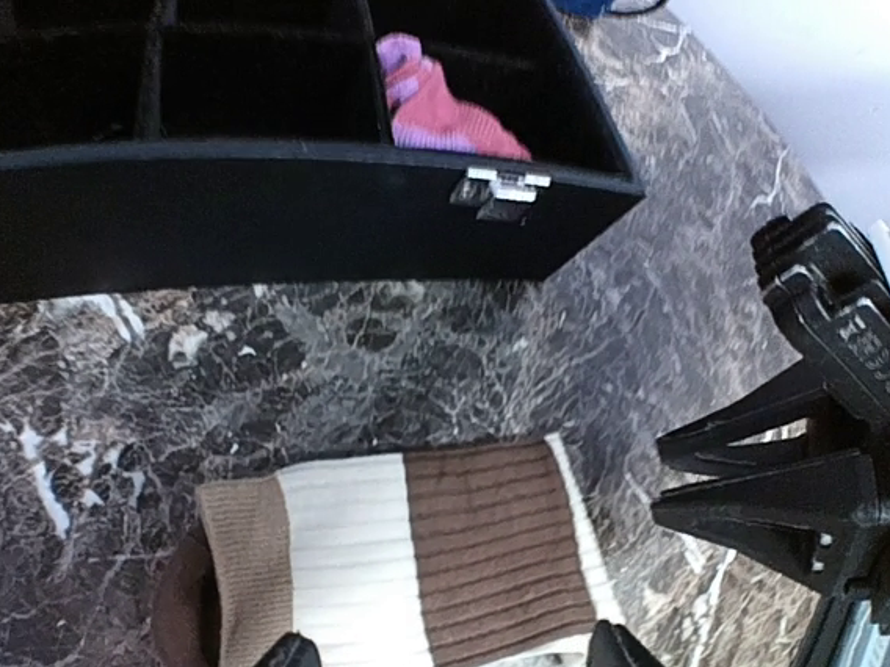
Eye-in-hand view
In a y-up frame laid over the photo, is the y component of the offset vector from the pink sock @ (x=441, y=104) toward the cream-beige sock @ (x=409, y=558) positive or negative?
Negative
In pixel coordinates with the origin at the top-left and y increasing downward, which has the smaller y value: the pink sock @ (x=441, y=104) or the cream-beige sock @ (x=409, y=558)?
The pink sock
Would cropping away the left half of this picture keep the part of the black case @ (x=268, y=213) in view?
No
